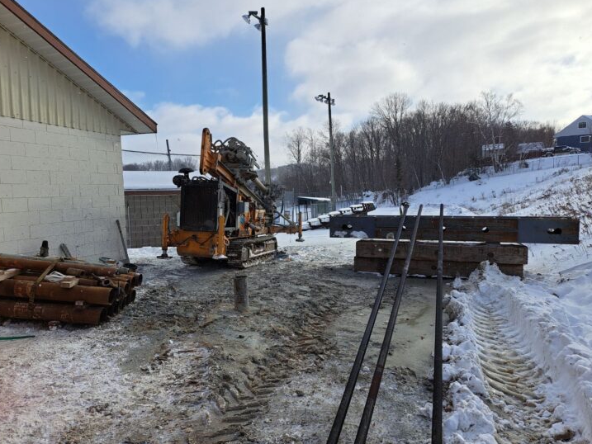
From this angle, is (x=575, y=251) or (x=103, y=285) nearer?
(x=103, y=285)

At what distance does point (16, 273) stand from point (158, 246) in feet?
31.5

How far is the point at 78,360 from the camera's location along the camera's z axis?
4578mm

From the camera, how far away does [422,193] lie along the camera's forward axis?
4374 cm

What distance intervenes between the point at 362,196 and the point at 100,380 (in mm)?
46561

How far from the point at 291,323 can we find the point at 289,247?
28.6ft

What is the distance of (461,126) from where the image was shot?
169 feet

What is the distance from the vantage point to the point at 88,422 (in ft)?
10.9

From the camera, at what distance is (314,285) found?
8531 millimetres

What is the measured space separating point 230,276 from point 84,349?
4.89 meters

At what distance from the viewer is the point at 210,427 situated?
328 cm

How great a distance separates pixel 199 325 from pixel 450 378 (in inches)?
134

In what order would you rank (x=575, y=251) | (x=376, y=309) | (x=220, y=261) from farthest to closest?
(x=220, y=261) → (x=575, y=251) → (x=376, y=309)

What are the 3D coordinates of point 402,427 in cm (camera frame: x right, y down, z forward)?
(83, 159, 323)

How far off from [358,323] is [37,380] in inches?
156

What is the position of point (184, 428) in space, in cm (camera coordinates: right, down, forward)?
(-88, 163, 325)

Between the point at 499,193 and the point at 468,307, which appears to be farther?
the point at 499,193

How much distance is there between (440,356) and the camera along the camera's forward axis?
9.57ft

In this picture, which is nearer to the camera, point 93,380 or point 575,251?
point 93,380

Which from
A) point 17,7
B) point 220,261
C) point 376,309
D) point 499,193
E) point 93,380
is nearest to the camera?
point 376,309

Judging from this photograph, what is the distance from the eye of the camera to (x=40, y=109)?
8.45 metres

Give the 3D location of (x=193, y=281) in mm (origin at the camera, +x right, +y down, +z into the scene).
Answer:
(-2281, 1314, 9204)

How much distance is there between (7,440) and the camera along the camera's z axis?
3.04 m
